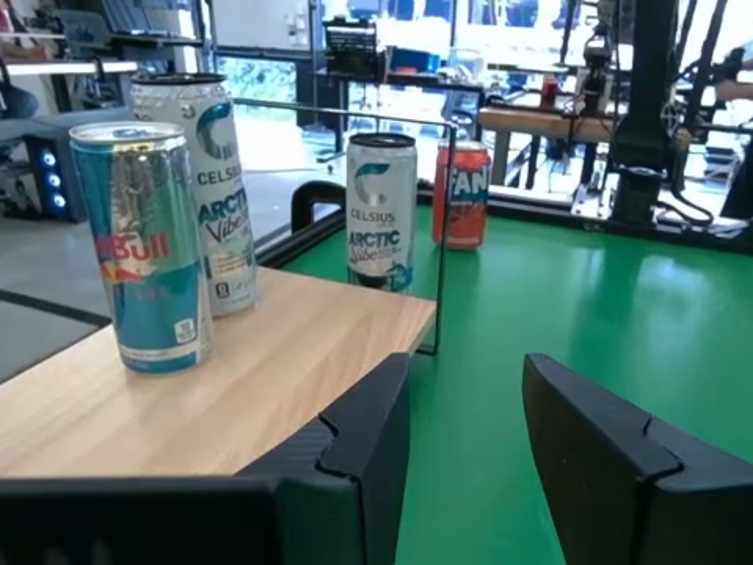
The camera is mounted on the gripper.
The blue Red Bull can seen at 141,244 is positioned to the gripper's left.
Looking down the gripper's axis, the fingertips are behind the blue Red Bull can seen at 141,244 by 16.3 centimeters.
